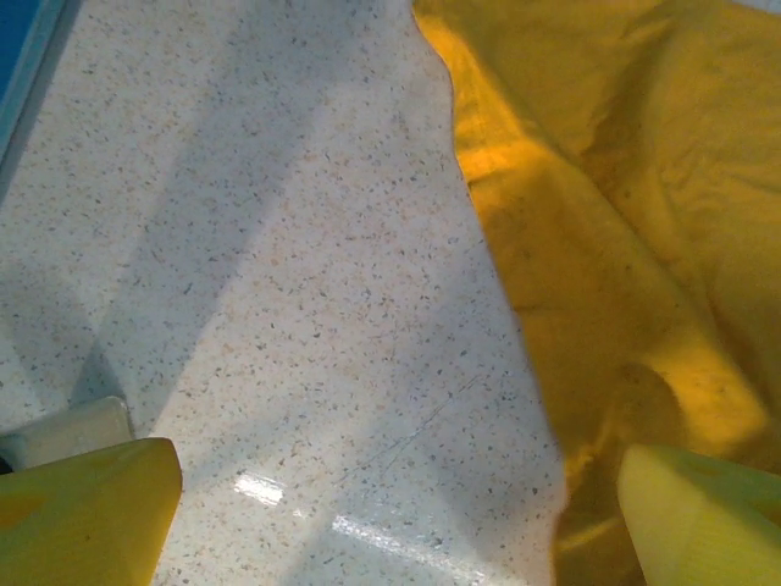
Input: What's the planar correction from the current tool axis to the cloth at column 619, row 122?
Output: Right: 14 centimetres; up: 3 centimetres.
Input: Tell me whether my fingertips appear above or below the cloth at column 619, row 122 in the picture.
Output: Below.
